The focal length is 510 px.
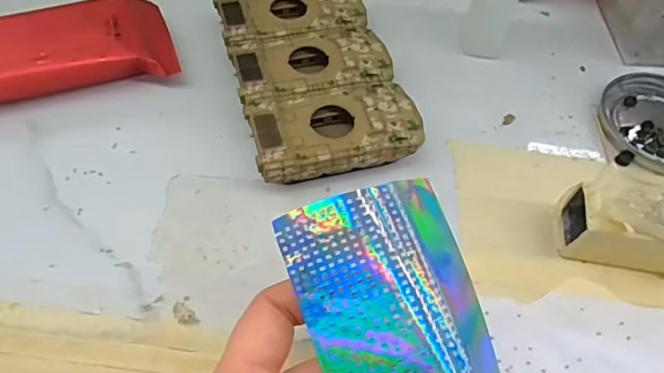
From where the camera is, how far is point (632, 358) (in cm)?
24.4

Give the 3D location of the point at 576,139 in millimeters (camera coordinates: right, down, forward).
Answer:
(154, -30, 320)

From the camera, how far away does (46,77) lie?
0.29m

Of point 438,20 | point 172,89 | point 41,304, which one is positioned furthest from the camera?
point 438,20

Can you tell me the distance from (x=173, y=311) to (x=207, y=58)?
17.2cm

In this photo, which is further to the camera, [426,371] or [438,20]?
[438,20]

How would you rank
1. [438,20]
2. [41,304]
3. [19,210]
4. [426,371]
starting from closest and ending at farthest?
[426,371] → [41,304] → [19,210] → [438,20]

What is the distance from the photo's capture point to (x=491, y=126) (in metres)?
0.32

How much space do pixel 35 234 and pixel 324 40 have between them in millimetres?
199

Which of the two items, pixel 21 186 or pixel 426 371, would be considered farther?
pixel 21 186

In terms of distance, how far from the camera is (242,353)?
169 millimetres

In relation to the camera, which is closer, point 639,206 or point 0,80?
point 639,206

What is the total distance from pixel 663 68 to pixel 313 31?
0.25 meters

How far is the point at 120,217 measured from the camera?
272mm

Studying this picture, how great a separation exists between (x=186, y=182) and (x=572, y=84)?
0.857 ft

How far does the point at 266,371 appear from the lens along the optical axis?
16.8 cm

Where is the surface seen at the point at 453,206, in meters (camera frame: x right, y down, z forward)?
(0.069, 0.012, 0.286)

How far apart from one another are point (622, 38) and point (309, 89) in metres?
0.24

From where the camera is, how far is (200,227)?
0.27 meters

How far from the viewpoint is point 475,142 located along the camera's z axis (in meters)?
0.31

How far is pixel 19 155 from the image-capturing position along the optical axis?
0.29 m

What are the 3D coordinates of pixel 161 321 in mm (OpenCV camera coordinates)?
(-81, 64, 241)

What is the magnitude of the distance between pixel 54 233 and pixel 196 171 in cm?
8.0
